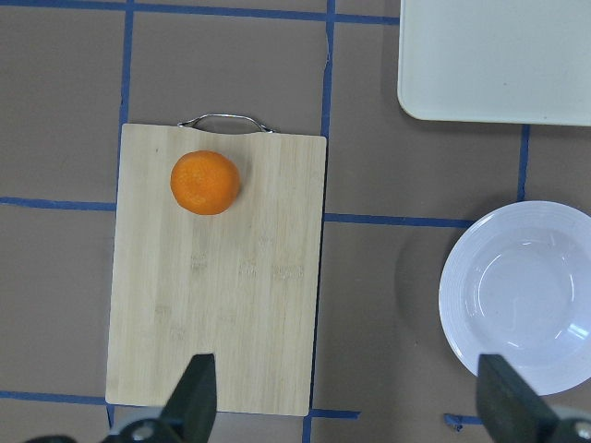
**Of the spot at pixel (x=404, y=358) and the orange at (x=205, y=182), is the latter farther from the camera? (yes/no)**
no

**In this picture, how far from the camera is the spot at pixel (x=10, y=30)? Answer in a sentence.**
It's 51.9 cm away.

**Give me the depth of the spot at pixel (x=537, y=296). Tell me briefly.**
About 51.8 cm.

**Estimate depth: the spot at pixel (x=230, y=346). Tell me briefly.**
Around 51.3 cm.

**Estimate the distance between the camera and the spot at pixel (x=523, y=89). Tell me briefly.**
About 51.6 cm from the camera.

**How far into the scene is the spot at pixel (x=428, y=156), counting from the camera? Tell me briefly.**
Close to 52.0 cm.

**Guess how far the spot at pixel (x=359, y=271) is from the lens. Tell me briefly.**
52.4 cm from the camera.

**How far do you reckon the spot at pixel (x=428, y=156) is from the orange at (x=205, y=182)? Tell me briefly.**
About 26.9 cm.

